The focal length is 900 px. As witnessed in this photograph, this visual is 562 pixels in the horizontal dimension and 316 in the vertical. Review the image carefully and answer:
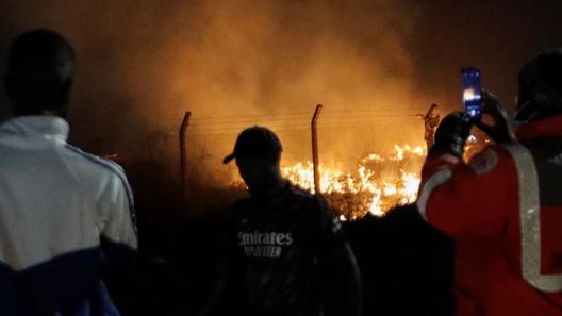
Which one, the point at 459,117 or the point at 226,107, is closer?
the point at 459,117

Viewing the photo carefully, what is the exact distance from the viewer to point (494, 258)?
123 inches

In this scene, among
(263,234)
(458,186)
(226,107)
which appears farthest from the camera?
(226,107)

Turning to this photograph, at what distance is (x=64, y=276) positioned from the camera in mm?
2267

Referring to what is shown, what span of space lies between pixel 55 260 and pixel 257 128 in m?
2.37

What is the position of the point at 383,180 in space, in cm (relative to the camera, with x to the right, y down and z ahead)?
(203, 44, 1796)

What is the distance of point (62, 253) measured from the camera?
2262 millimetres

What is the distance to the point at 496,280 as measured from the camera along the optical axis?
10.2 feet

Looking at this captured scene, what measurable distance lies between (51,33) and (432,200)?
1.38 metres

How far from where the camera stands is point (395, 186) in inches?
698

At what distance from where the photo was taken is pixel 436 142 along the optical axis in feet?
10.6

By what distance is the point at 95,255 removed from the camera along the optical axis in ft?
7.57

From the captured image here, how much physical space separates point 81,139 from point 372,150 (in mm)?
7078

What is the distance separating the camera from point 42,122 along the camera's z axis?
2.35 m

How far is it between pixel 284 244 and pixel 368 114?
14613mm

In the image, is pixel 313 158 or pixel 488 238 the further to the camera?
pixel 313 158

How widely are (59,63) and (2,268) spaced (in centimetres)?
57

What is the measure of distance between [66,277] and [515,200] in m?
1.53

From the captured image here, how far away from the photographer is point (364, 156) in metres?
18.8

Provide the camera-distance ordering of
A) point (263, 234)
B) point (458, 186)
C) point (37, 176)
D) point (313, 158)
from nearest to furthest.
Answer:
point (37, 176) → point (458, 186) → point (263, 234) → point (313, 158)

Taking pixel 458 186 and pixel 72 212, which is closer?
pixel 72 212

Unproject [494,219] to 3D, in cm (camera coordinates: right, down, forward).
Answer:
(71, 21, 302)

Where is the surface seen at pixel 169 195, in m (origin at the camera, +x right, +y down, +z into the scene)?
(-1.76, 0.59, 14.21)
